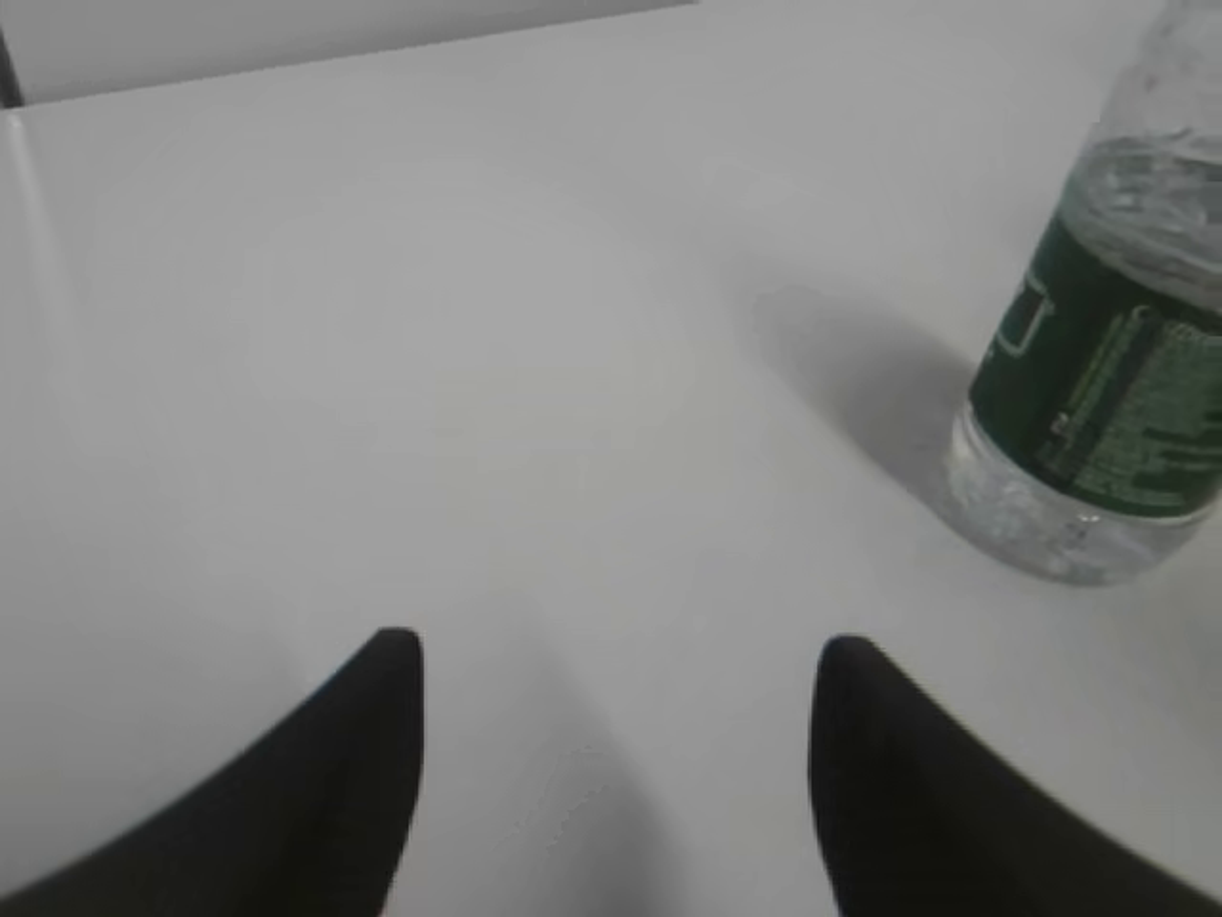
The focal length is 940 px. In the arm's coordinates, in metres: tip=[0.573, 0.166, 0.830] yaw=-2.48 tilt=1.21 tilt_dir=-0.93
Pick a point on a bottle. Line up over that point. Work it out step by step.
Bottle: at (1108, 423)
Spot straight below the gripper: (605, 878)
Error right in the image ≈ 0.100 m
Error up in the image ≈ 0.077 m
Image right, in the arm's axes = (cos(yaw), sin(yaw)) = (cos(-2.48), sin(-2.48)) = (-0.789, -0.614)
Image up, in the arm's axes = (-sin(yaw), cos(yaw)) = (0.614, -0.789)
Move = error right * image right + error up * image up = 0.100 * (-0.789, -0.614) + 0.077 * (0.614, -0.789) = (-0.032, -0.122) m
Goal = tip + move = (0.573, 0.166) + (-0.032, -0.122) = (0.541, 0.044) m
Length of the move = sqrt((-0.032)^2 + (-0.122)^2) = 0.126 m
Already lined up (within 0.02 m)? 0.126 >= 0.02, so no
